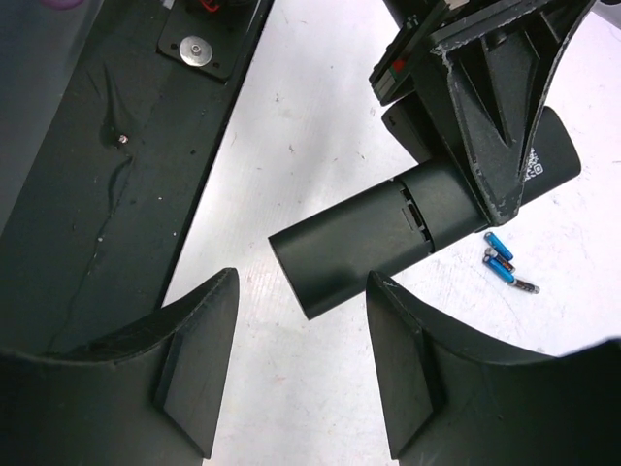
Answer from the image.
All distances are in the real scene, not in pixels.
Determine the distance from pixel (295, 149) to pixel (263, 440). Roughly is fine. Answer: In the real scene, pixel (295, 149) and pixel (263, 440) are separated by 28 cm, point to point.
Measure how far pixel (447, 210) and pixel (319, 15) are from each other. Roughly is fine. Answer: Between pixel (447, 210) and pixel (319, 15), the distance is 33 cm.
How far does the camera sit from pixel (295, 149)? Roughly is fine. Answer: Along the camera's viewing axis, pixel (295, 149) is 39 cm out.
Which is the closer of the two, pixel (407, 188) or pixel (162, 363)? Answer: Between pixel (407, 188) and pixel (162, 363), the lens is nearest to pixel (162, 363).
